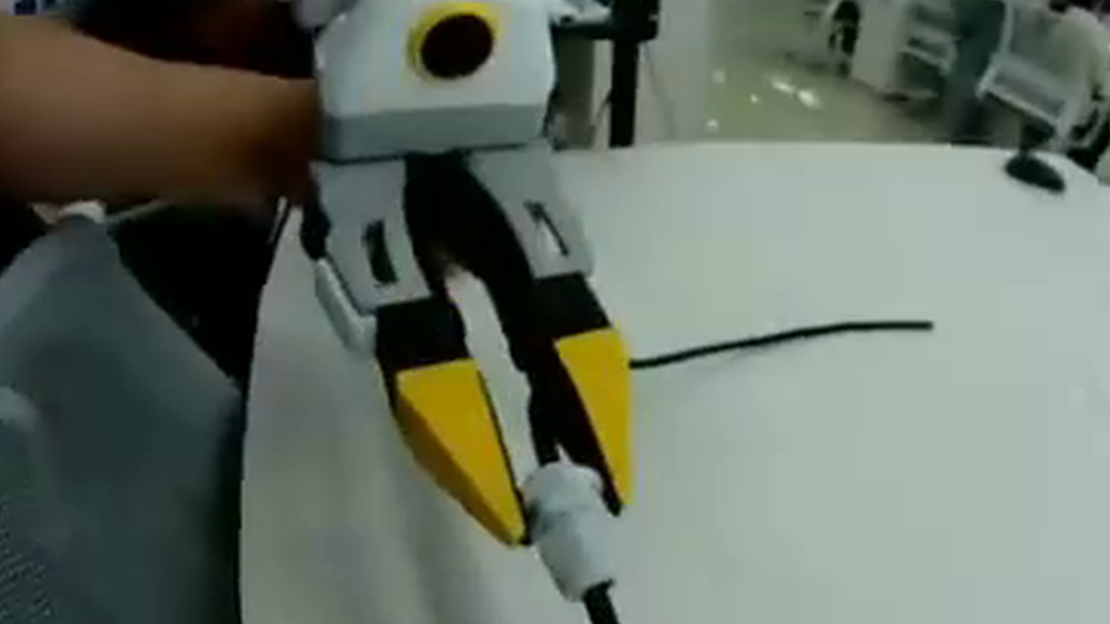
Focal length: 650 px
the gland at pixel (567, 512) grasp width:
2 centimeters
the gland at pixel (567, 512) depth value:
15 centimeters
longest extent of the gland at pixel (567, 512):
3 centimeters
